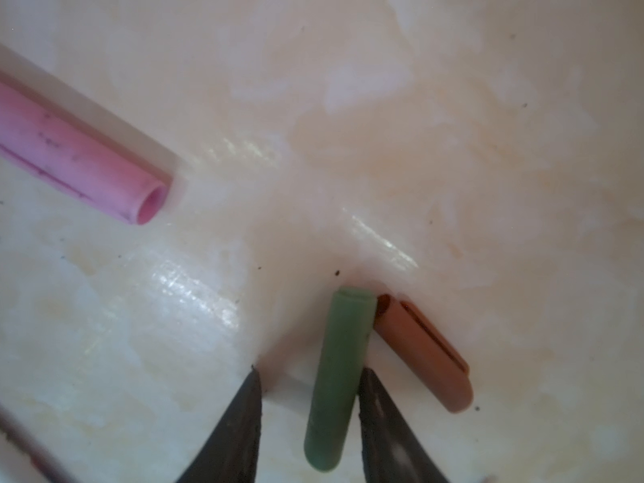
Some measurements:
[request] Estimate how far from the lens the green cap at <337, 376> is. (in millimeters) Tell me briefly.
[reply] From the viewpoint of this photo, the green cap at <337, 376> is 84 mm away.
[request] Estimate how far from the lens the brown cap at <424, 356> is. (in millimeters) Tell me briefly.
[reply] From the viewpoint of this photo, the brown cap at <424, 356> is 87 mm away.
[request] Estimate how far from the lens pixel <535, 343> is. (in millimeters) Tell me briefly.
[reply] From the viewpoint of this photo, pixel <535, 343> is 98 mm away.
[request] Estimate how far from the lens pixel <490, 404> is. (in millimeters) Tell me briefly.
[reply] From the viewpoint of this photo, pixel <490, 404> is 105 mm away.
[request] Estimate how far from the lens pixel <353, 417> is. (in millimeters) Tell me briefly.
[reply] From the viewpoint of this photo, pixel <353, 417> is 104 mm away.
